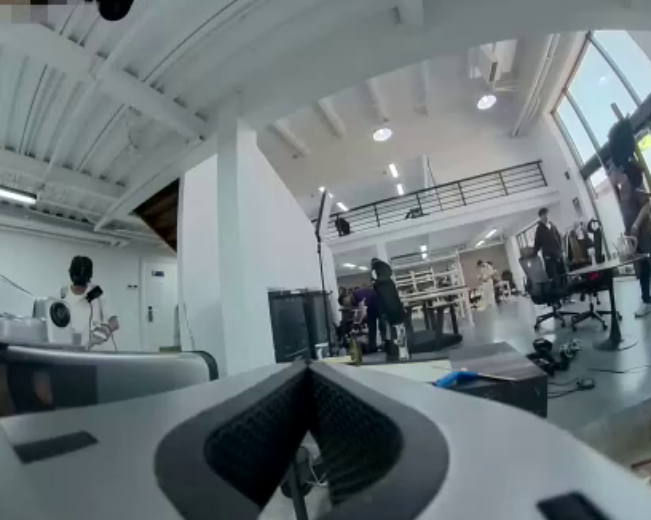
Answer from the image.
Input: the depth at point (225, 335)? Use meters.
Output: 1.5 metres.
Input: the depth at point (238, 134)? Use meters.
Output: 1.7 metres.
Input: the depth at point (112, 257)? Use meters.
Output: 3.7 metres.
Input: the depth at point (524, 171)? Use meters.
Output: 5.6 metres.
Input: the depth at point (206, 318)? Use meters.
Output: 2.2 metres.
